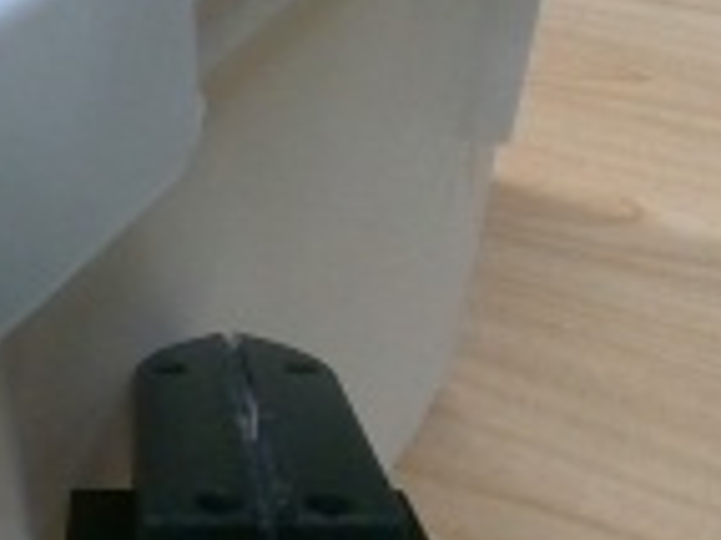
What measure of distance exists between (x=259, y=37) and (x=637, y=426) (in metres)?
0.143

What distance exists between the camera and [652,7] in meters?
0.362

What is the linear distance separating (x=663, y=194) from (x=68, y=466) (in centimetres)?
21.5

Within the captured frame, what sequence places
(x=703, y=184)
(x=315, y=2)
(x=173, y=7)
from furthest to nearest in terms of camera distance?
(x=703, y=184) > (x=315, y=2) > (x=173, y=7)

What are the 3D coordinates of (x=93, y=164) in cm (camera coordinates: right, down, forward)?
(-1.8, -0.7, 7.3)

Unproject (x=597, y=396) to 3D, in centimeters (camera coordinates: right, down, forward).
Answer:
(4.4, 2.5, 22.5)

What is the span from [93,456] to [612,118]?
0.236m

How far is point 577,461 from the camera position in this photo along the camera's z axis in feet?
0.692

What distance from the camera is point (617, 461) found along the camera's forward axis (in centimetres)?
21.2

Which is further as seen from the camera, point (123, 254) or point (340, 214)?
point (340, 214)

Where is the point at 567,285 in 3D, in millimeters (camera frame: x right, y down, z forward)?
(43, 4, 252)

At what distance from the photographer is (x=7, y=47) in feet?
0.208

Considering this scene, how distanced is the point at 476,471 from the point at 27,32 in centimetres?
15.6

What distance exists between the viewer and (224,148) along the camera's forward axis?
0.101 m

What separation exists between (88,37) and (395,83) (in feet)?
0.290

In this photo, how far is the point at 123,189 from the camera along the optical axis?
77 mm

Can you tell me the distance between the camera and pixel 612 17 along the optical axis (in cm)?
35.6

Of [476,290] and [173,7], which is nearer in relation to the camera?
[173,7]

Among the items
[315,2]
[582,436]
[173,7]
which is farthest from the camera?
[582,436]

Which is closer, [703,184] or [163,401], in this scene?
[163,401]

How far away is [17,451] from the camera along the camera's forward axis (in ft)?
0.278

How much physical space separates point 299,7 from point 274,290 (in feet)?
0.122

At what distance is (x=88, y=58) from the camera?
70 mm
